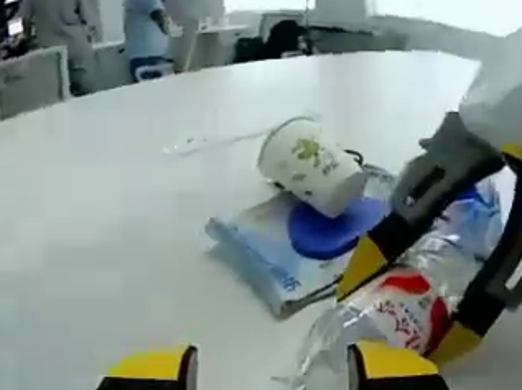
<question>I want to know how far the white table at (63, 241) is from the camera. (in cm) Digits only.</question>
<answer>30.8</answer>
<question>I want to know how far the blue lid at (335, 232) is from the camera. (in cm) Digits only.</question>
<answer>29.6</answer>
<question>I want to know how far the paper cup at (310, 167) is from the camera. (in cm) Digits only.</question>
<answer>28.9</answer>
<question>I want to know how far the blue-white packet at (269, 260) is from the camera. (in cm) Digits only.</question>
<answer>27.3</answer>
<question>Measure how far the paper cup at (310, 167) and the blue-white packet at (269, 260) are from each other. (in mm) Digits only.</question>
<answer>85</answer>
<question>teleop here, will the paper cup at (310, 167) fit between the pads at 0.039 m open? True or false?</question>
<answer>False.</answer>
